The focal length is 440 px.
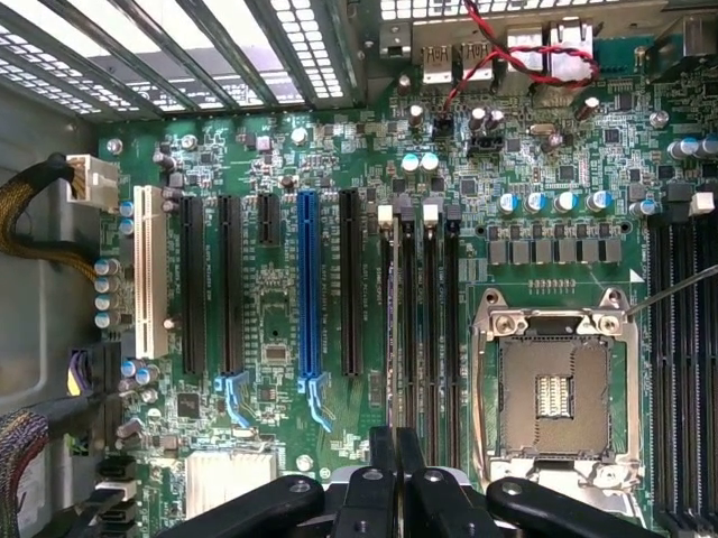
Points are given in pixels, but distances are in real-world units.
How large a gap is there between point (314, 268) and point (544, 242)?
11.0 centimetres

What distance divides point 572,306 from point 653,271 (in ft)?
0.129

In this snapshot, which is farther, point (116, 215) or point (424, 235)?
point (116, 215)

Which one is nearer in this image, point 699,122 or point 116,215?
point 699,122

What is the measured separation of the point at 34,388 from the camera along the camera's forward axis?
20.3 centimetres

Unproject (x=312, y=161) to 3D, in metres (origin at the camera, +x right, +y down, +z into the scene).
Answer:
(-0.023, -0.057, 0.224)

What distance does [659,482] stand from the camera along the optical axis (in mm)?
201

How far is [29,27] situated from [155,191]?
0.275ft

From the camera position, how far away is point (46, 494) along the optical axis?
213mm

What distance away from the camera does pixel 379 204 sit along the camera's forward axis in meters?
0.220

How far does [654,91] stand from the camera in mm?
205

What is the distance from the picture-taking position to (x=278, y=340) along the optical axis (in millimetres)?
225

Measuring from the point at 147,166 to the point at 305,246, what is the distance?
0.099 m

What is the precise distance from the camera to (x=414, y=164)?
210 millimetres

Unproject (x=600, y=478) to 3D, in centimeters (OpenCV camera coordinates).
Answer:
(11.3, 9.5, 20.4)

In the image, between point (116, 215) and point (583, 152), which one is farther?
point (116, 215)

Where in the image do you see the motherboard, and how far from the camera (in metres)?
(279,324), 0.226 metres

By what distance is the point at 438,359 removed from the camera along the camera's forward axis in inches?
8.43
